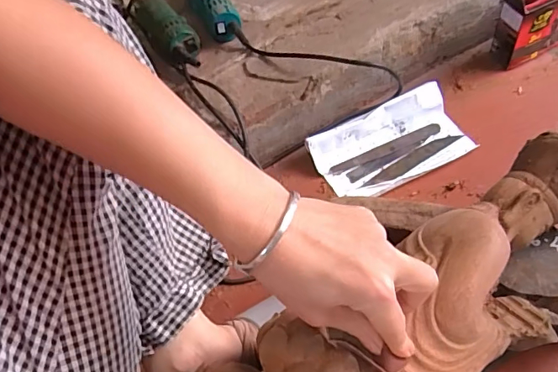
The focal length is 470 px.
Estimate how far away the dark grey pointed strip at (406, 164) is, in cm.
68.6
